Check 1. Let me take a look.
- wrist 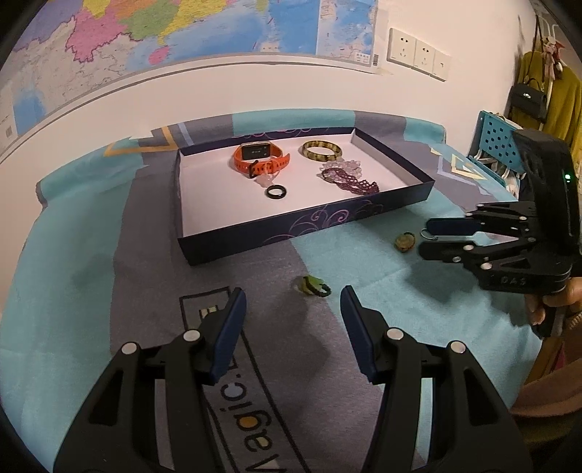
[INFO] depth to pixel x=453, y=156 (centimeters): 42.0
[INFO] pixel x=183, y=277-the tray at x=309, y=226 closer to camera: pixel x=183, y=277
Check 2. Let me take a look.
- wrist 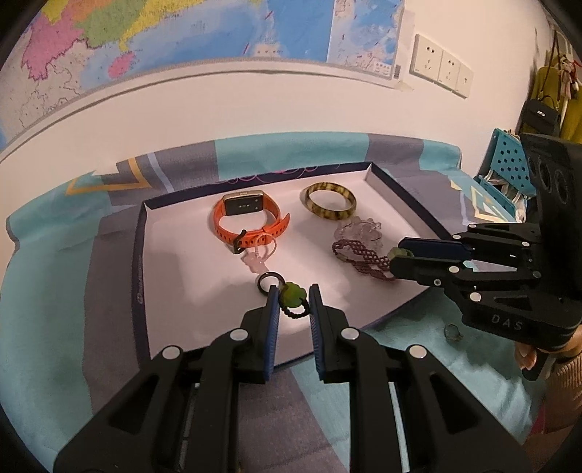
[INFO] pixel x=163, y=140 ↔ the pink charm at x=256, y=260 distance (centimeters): 21.0
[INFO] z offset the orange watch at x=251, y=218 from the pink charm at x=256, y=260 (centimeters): 4.2
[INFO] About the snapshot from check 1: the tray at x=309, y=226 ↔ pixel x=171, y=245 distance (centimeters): 12.8
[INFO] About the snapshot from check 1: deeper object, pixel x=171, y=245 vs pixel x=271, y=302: pixel x=171, y=245
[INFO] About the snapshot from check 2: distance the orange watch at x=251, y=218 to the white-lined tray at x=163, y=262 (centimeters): 10.0
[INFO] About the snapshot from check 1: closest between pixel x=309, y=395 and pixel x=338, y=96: pixel x=309, y=395
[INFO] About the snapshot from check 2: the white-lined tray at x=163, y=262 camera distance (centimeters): 17.8
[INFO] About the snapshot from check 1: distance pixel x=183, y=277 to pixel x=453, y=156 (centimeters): 58.9
